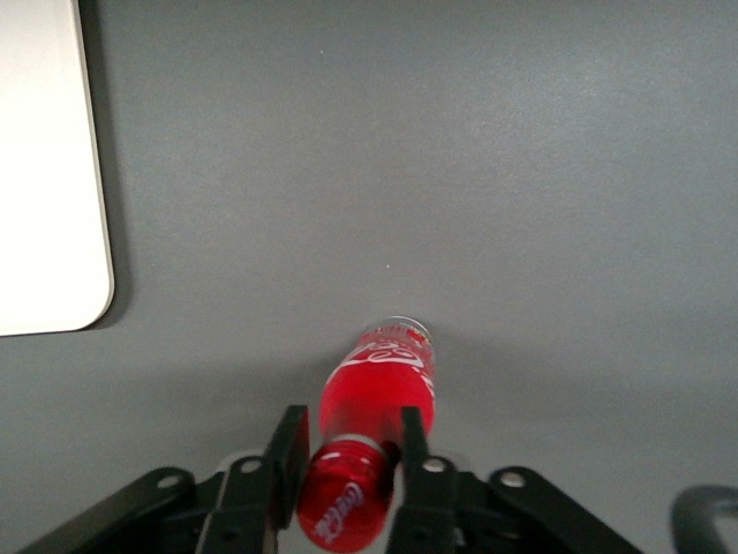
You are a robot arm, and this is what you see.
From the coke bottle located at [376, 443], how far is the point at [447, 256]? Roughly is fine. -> 18 cm
